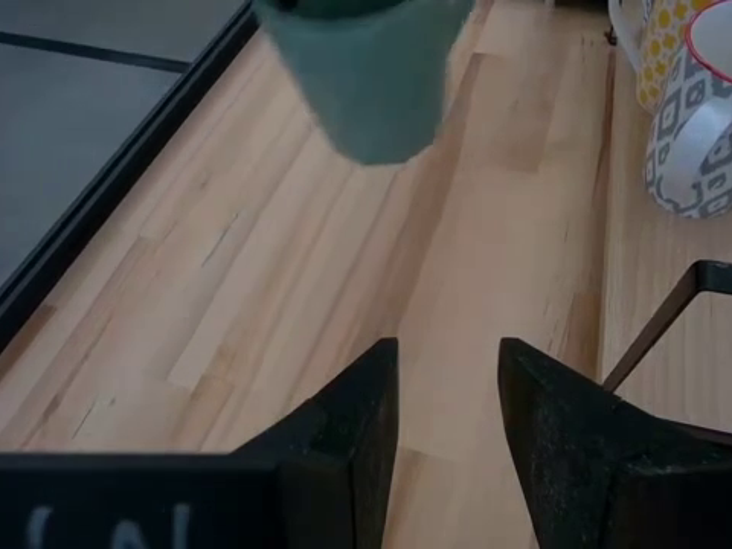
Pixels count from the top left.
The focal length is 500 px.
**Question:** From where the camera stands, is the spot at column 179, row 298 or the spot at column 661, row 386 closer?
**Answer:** The spot at column 661, row 386.

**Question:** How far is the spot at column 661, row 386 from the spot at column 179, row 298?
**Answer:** Approximately 33.1 centimetres.

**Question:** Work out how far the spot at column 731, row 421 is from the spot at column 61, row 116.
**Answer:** Approximately 200.7 centimetres.

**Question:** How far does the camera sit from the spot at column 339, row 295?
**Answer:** Approximately 36.6 centimetres.

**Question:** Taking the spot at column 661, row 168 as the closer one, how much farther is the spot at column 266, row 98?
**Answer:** Approximately 21.7 centimetres.

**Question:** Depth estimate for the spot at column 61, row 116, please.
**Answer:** Approximately 173.2 centimetres.

